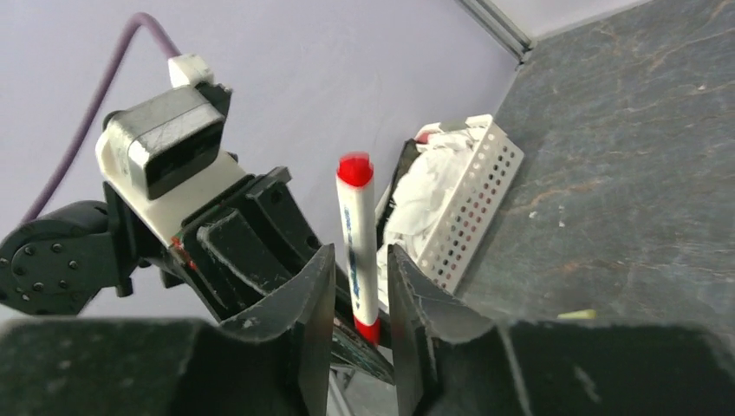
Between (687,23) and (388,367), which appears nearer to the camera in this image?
(388,367)

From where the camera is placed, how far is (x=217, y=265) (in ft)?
0.615

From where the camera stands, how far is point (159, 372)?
32mm

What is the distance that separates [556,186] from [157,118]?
0.448m

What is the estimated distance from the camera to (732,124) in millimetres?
331

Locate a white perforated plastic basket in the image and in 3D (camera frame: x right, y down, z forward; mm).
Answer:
[486, 186], at (166, -31, 515)

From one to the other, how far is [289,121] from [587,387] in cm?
61.8

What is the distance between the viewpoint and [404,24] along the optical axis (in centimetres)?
65.3

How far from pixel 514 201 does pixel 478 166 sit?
7.1 centimetres

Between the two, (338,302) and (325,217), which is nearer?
(338,302)

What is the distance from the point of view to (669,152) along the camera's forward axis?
0.364 metres

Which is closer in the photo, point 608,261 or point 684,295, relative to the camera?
point 684,295

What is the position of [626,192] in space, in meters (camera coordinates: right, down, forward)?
(0.268, -0.017, 0.382)

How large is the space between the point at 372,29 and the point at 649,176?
1.534 ft

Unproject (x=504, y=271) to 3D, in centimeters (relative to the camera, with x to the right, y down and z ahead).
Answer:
(17.3, 7.8, 46.8)

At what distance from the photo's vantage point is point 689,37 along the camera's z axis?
409 mm

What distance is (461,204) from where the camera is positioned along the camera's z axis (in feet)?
1.648

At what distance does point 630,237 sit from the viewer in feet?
1.169
